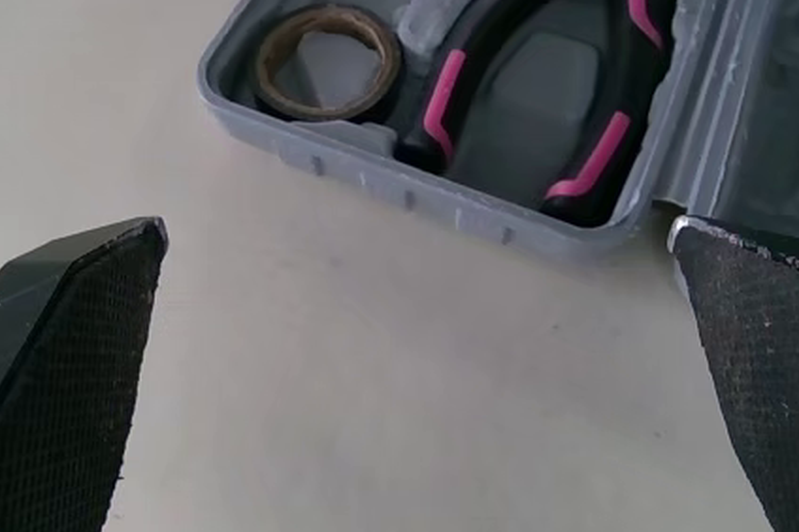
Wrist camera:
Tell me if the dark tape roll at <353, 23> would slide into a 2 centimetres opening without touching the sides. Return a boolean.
false

